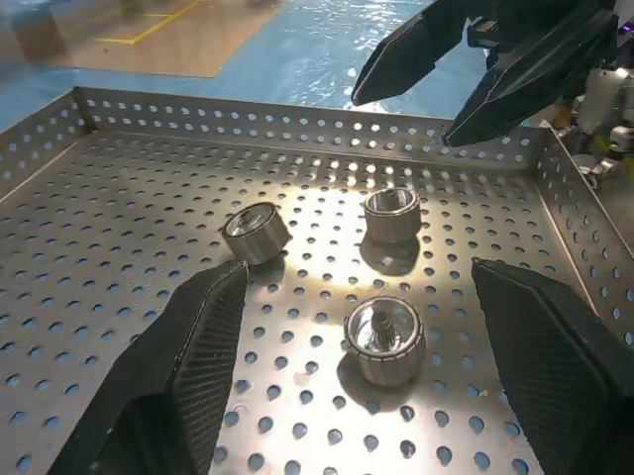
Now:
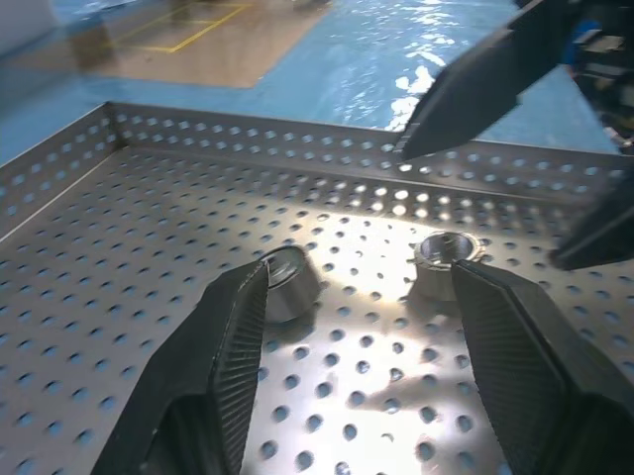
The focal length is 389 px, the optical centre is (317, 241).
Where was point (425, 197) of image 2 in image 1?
[373, 168]
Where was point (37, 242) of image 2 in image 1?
[19, 215]
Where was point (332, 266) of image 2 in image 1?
[295, 223]
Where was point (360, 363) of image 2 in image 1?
[322, 294]
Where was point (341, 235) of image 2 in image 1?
[302, 199]
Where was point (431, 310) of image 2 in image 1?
[379, 253]
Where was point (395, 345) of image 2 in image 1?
[351, 280]
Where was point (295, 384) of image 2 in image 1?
[269, 312]
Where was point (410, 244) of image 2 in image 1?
[361, 204]
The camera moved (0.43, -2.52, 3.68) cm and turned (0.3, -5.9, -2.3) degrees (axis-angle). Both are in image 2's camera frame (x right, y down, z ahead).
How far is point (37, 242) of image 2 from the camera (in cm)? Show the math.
Match in image 1: (19, 215)
Lens distortion: too large to triangulate
Depth by eye ≈ 25.0 cm
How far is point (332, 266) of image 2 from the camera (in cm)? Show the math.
Match in image 1: (295, 223)
Lens distortion: small
Without the rotation = (295, 223) rotated by (-0.3, 5.9, 2.3) degrees = (336, 225)
Shift in y = 225 - 266 = -41 px
Pixels from centre = 225 - 241 = -16 px
Depth = (focal length × move down - pixels from centre × move ahead) / shift = (389 × (-2.52) - (-16) × 3.68) / (-41) = (-980.28 - (-58.88)) / (-41) = -921.4 / (-41) = 22.5 cm
